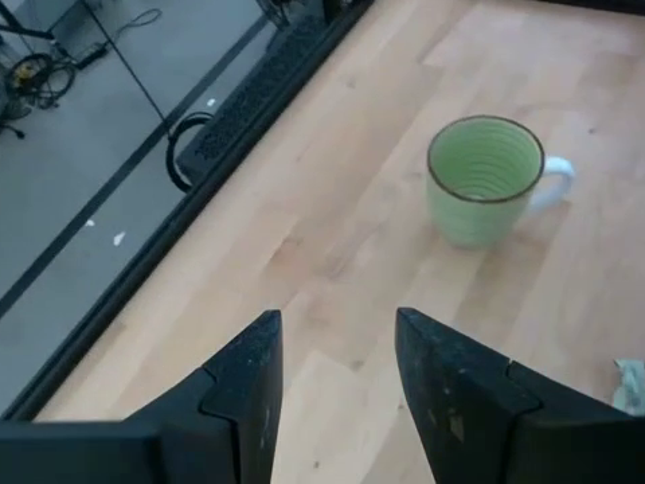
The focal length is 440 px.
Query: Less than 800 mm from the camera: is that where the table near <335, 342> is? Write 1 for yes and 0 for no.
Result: 1
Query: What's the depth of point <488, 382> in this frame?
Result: 69 mm
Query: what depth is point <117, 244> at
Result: 1673 mm
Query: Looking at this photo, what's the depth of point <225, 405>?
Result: 61 mm
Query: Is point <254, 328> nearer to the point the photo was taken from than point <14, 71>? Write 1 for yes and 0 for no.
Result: 1
